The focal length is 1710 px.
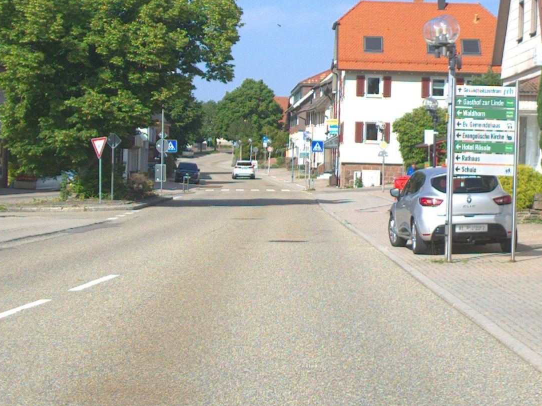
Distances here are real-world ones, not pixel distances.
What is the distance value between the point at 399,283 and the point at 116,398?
1161 centimetres

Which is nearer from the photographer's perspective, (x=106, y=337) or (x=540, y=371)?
(x=540, y=371)

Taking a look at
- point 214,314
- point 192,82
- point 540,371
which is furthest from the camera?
point 192,82

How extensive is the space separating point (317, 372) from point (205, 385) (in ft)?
3.83

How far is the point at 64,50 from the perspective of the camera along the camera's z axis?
62318 millimetres

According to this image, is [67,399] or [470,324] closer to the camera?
[67,399]

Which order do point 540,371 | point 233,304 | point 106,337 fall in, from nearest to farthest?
point 540,371
point 106,337
point 233,304

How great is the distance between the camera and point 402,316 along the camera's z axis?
1763cm

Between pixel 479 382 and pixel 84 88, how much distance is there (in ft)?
168

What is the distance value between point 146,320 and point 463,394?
6148 mm

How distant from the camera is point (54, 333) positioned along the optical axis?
620 inches

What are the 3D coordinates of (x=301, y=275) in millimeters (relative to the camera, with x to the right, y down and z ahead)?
(428, 1023, 24431)

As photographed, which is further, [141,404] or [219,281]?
[219,281]

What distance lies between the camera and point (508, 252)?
1170 inches

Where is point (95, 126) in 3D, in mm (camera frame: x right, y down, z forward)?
(-6358, -2740, 62094)

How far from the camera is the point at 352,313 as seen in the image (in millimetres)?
18161

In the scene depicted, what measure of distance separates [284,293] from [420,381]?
8645 millimetres

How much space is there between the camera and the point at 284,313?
18069 millimetres

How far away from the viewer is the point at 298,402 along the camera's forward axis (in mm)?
11280

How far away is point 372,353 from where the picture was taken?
14.3m

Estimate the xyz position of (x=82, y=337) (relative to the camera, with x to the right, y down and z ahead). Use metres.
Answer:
(-1.68, 1.20, 15.36)

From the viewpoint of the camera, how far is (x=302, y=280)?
23341mm

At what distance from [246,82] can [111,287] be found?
4423 cm
